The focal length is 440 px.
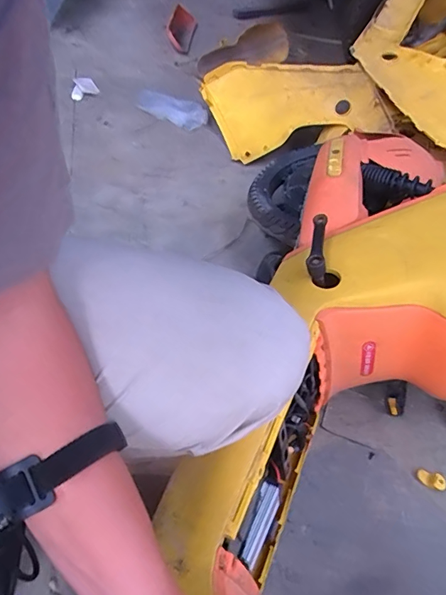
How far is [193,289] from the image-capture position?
0.354 metres

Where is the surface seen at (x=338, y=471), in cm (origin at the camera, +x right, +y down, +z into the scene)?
(20.5, 30.7, 79.0)

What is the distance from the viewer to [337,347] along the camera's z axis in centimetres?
67.6

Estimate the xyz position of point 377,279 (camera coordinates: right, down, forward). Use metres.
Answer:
(0.229, -0.027, 0.661)

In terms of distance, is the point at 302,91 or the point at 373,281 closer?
the point at 373,281

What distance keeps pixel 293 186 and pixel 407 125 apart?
0.361m

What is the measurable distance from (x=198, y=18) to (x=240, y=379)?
2235 millimetres

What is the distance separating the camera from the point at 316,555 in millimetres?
702

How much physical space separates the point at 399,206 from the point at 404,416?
40.1cm

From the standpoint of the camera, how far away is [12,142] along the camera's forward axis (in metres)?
0.239

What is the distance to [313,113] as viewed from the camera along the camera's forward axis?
126.8 centimetres

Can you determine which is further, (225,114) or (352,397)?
(225,114)

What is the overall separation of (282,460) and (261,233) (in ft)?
2.045

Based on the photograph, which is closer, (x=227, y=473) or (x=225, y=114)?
(x=227, y=473)

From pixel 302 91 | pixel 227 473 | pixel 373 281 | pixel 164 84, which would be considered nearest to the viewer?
pixel 227 473

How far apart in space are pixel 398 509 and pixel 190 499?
0.456 metres

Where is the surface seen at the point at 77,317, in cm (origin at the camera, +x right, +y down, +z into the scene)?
(-11.6, 1.6, 35.4)

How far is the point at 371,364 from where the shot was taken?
27.98 inches

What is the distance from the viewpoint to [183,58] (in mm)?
1778

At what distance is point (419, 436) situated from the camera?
83.3 cm

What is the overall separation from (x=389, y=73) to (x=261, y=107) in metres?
0.383

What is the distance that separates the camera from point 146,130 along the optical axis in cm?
144.8

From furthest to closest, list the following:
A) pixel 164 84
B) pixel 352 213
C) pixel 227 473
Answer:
pixel 164 84 → pixel 352 213 → pixel 227 473
